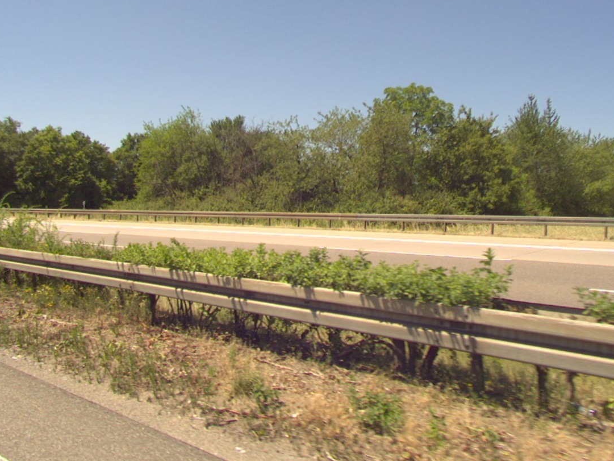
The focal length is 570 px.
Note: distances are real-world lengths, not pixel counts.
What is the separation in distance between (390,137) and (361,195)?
489cm

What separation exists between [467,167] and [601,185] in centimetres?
2330

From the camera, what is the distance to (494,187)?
46207 mm

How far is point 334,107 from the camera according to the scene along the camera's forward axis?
40.4m

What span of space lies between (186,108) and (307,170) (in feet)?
49.9

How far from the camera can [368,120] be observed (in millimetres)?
42499

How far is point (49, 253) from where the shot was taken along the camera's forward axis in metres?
7.85

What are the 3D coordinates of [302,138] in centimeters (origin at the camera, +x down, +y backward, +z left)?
(-621, -3912, 31)

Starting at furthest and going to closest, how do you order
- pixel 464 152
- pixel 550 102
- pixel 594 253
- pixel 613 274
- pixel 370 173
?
pixel 550 102 → pixel 464 152 → pixel 370 173 → pixel 594 253 → pixel 613 274

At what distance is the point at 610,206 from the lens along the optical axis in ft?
258

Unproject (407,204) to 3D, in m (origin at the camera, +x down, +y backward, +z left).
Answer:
(-1.75, -39.29, -6.89)

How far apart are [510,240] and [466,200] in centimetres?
2678

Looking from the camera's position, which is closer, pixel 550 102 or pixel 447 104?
pixel 447 104

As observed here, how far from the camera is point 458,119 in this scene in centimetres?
4923

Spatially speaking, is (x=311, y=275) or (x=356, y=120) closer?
(x=311, y=275)

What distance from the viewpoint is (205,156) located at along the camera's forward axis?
4981 cm

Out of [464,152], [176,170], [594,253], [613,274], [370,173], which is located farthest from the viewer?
[176,170]

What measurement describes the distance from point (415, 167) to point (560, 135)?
25799mm

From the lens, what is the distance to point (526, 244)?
18427 millimetres

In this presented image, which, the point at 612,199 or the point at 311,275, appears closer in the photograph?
the point at 311,275

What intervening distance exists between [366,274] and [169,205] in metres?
37.0

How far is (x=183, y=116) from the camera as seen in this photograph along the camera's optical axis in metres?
51.7

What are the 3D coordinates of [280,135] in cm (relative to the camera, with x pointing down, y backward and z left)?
(-704, -4286, 205)
